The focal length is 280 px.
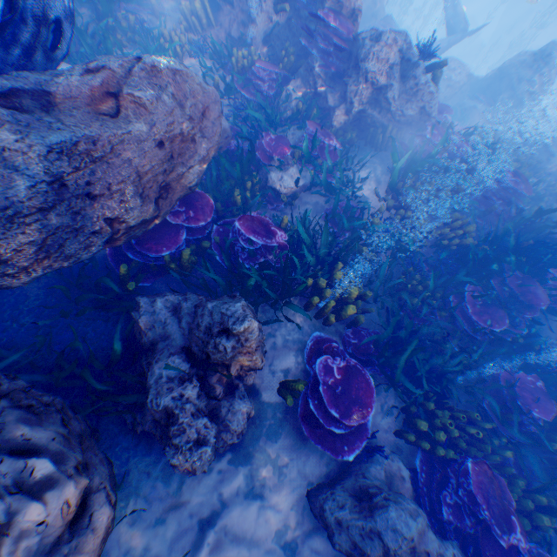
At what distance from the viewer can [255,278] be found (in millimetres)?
4820

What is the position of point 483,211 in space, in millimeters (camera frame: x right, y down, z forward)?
(5390, -1751, 7324)

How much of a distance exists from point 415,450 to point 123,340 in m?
5.39

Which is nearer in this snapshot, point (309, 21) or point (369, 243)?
point (369, 243)

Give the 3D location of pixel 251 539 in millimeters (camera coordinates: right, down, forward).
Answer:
(-375, 3568, 3812)

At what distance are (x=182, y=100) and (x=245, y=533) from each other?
6.36 metres

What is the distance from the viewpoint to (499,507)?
4.13 meters

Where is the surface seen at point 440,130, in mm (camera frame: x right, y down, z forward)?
(4116, -3763, 7062)

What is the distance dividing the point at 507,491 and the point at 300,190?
6.84 meters

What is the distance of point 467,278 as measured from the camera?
6117 mm

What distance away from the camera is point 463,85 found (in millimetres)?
15508

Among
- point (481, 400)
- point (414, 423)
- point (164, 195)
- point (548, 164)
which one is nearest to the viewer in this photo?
point (164, 195)

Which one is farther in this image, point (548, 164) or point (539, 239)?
point (548, 164)

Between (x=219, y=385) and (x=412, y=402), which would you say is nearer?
(x=219, y=385)

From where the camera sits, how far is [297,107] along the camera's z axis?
25.4 feet

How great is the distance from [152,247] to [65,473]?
351cm

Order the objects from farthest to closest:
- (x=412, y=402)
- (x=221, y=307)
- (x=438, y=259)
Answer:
1. (x=438, y=259)
2. (x=412, y=402)
3. (x=221, y=307)

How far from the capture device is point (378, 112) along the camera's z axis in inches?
287

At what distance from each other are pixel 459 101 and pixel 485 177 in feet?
40.5

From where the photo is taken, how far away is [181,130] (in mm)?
4316

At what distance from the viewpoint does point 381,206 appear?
21.3ft

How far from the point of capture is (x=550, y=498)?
4.77 m

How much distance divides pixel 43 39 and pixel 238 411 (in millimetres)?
5878
